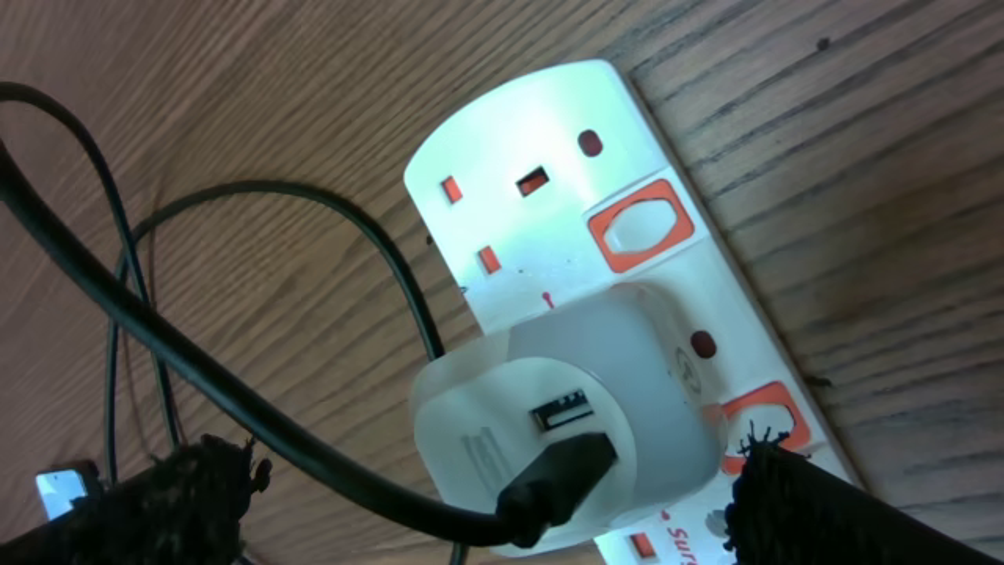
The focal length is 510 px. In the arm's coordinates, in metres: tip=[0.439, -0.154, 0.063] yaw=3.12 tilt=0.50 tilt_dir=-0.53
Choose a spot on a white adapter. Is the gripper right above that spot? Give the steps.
White adapter: at (549, 394)
Going straight down, the gripper lands at: (496, 467)
Error right in the picture ≈ 0.006 m
Error up in the picture ≈ 0.011 m
Picture right, in the arm's axes = (cos(yaw), sin(yaw)) = (cos(3.12), sin(3.12)) = (-1.000, 0.022)
Picture up, in the arm's axes = (-sin(yaw), cos(yaw)) = (-0.022, -1.000)
Move = error right * picture right + error up * picture up = 0.006 * (-1.000, 0.022) + 0.011 * (-0.022, -1.000) = (-0.006, -0.011) m
New position = tip + move = (0.439, -0.154) + (-0.006, -0.011) = (0.433, -0.165) m
Length of the move = sqrt((-0.006)^2 + (-0.011)^2) = 0.013 m
Lined up (within 0.02 m)? 0.013 < 0.02, so yes
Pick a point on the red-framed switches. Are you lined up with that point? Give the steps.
Red-framed switches: at (642, 234)
Going straight down, the gripper lands at: (496, 467)
Error right in the picture ≈ 0.016 m
Error up in the picture ≈ 0.040 m
Picture right, in the arm's axes = (cos(yaw), sin(yaw)) = (cos(3.12), sin(3.12)) = (-1.000, 0.022)
Picture up, in the arm's axes = (-sin(yaw), cos(yaw)) = (-0.022, -1.000)
Move = error right * picture right + error up * picture up = 0.016 * (-1.000, 0.022) + 0.040 * (-0.022, -1.000) = (-0.017, -0.040) m
New position = tip + move = (0.439, -0.154) + (-0.017, -0.040) = (0.422, -0.194) m
Length of the move = sqrt((-0.017)^2 + (-0.040)^2) = 0.043 m
Lined up (within 0.02 m)? 0.043 >= 0.02, so no
